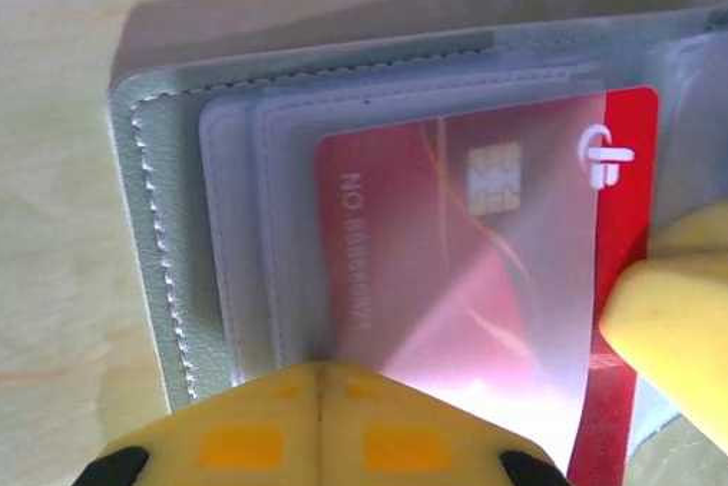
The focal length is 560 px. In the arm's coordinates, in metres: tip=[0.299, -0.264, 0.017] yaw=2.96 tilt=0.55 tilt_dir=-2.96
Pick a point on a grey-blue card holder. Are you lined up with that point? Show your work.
Grey-blue card holder: pixel (164, 268)
Where the gripper would land: (302, 337)
Error right in the picture ≈ -0.024 m
Error up in the picture ≈ 0.020 m
Picture right, in the arm's axes = (cos(yaw), sin(yaw)) = (cos(2.96), sin(2.96)) = (-0.984, 0.181)
Picture up, in the arm's axes = (-sin(yaw), cos(yaw)) = (-0.181, -0.984)
Move = error right × picture right + error up × picture up = -0.024 × (-0.984, 0.181) + 0.020 × (-0.181, -0.984) = (0.020, -0.024) m
Target = tip + move = (0.299, -0.264) + (0.020, -0.024) = (0.319, -0.288) m
Length of the move = √(0.020² + (-0.024)²) = 0.031 m
Lined up (within 0.02 m)? 0.031 ≥ 0.02, so no
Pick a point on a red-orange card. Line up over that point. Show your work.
Red-orange card: pixel (457, 253)
Where the gripper would land: (302, 337)
Error right in the picture ≈ 0.018 m
Error up in the picture ≈ 0.021 m
Picture right, in the arm's axes = (cos(yaw), sin(yaw)) = (cos(2.96), sin(2.96)) = (-0.984, 0.181)
Picture up, in the arm's axes = (-sin(yaw), cos(yaw)) = (-0.181, -0.984)
Move = error right × picture right + error up × picture up = 0.018 × (-0.984, 0.181) + 0.021 × (-0.181, -0.984) = (-0.022, -0.017) m
Target = tip + move = (0.299, -0.264) + (-0.022, -0.017) = (0.277, -0.281) m
Length of the move = √((-0.022)² + (-0.017)²) = 0.028 m
Already lined up (within 0.02 m)? 0.028 ≥ 0.02, so no
